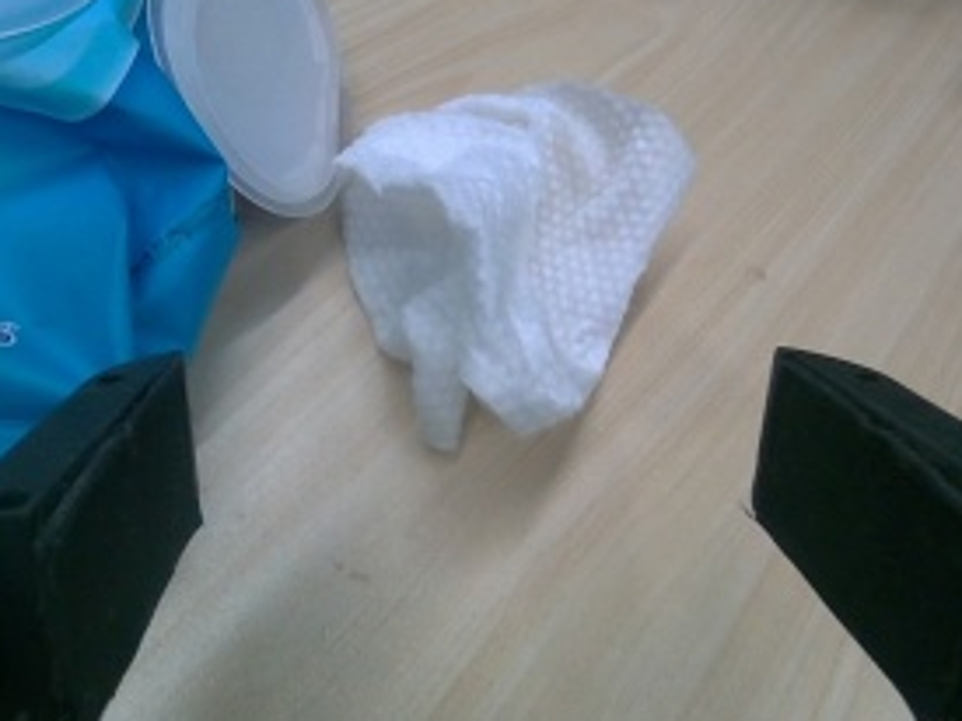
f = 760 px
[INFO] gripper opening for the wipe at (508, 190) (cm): 7.5
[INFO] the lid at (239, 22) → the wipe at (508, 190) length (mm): 74
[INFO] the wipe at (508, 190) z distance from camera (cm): 16.4
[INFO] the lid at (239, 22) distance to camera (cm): 17.5
